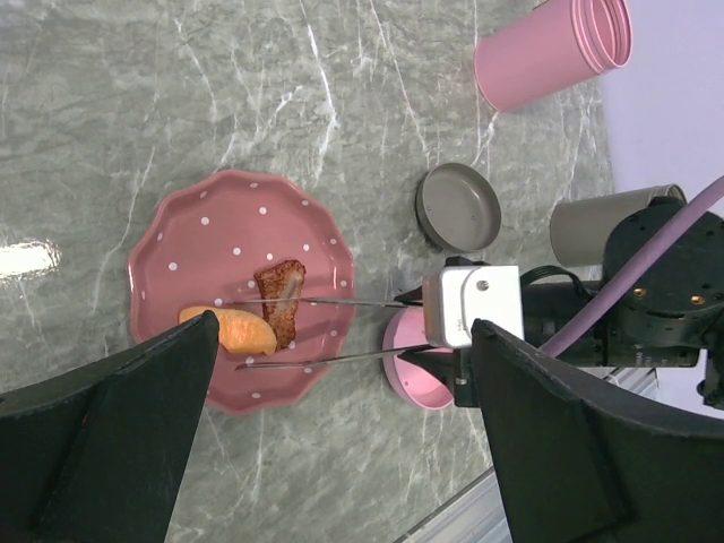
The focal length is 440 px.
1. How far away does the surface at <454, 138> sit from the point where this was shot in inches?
21.9 inches.
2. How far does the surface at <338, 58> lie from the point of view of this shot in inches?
17.9 inches.
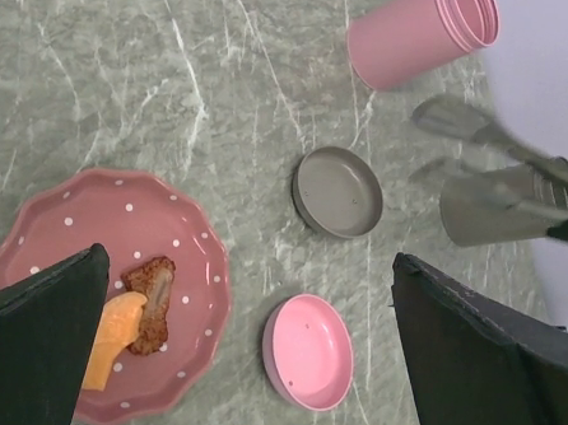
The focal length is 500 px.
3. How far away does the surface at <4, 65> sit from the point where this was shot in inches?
14.7 inches.
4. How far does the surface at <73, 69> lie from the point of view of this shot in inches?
16.1 inches.
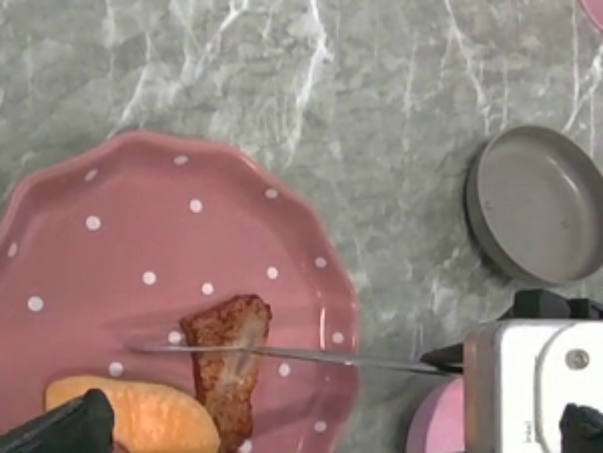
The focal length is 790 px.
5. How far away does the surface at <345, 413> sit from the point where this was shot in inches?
15.8 inches.
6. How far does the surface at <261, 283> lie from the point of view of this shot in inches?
15.8 inches.
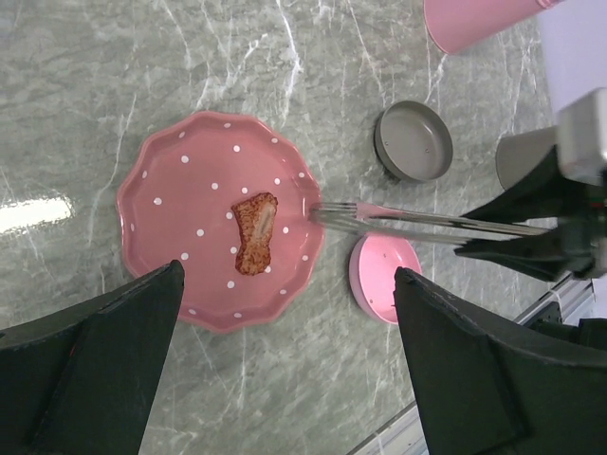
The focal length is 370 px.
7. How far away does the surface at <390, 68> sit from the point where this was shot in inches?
19.4 inches.
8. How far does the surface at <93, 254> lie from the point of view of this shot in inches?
11.4 inches.
